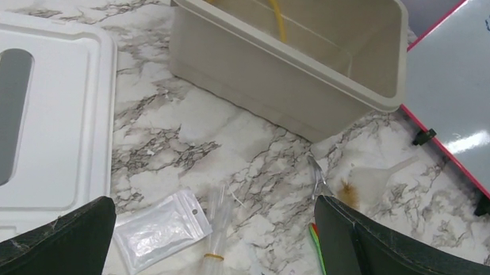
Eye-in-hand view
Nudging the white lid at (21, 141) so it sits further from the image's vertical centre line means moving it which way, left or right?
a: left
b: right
a
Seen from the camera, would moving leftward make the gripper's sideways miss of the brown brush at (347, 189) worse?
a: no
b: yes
b
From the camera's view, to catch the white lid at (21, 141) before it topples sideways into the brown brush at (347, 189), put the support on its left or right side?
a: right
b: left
a
